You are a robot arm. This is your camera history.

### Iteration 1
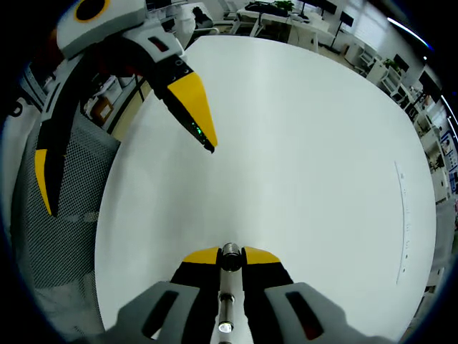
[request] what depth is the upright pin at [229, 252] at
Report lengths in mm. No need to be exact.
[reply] 102 millimeters
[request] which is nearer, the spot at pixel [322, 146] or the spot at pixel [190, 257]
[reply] the spot at pixel [190, 257]
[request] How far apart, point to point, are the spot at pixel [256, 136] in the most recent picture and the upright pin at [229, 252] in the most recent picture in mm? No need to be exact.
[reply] 151 millimeters

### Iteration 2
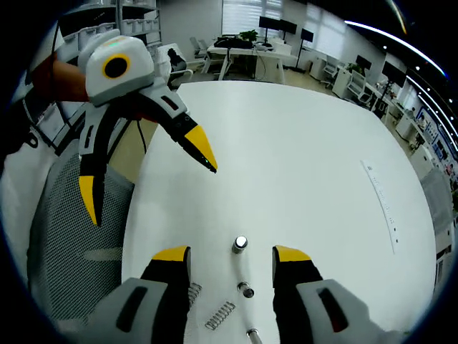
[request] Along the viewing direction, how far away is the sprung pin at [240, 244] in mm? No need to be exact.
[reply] 154 millimeters
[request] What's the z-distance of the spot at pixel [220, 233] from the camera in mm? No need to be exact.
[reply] 216 millimeters
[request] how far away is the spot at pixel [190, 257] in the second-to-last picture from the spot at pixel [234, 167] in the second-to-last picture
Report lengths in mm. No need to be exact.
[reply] 120 millimeters
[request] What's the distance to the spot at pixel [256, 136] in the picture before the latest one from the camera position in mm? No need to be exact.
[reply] 198 millimeters

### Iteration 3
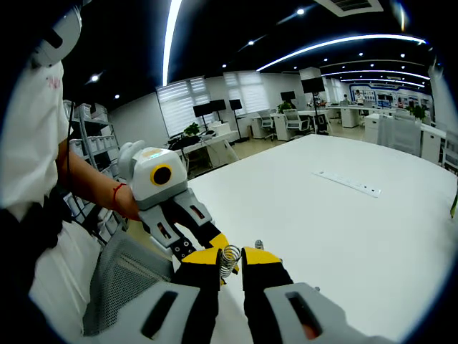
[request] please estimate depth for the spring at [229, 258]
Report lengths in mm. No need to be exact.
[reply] 110 millimeters
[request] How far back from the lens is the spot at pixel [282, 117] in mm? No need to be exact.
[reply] 3544 millimeters
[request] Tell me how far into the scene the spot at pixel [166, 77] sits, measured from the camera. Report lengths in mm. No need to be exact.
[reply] 3018 millimeters
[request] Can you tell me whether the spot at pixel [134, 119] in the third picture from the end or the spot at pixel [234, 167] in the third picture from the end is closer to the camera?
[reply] the spot at pixel [234, 167] in the third picture from the end
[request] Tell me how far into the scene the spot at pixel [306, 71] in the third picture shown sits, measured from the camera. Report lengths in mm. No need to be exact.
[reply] 4299 millimeters
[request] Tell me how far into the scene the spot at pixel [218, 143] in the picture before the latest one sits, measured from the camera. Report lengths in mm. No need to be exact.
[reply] 327 millimeters
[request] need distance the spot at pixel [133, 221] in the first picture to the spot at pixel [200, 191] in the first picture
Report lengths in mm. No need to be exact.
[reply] 96 millimeters
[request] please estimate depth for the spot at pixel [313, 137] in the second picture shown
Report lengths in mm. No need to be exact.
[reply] 356 millimeters
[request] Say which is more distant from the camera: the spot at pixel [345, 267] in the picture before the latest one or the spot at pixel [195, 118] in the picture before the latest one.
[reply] the spot at pixel [195, 118] in the picture before the latest one
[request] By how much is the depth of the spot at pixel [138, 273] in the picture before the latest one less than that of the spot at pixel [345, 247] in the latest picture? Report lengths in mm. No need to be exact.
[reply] 64 millimeters
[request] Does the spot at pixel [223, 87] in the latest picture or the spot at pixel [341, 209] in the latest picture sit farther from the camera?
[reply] the spot at pixel [223, 87] in the latest picture
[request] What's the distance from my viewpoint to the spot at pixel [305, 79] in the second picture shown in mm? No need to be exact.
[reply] 2993 millimeters
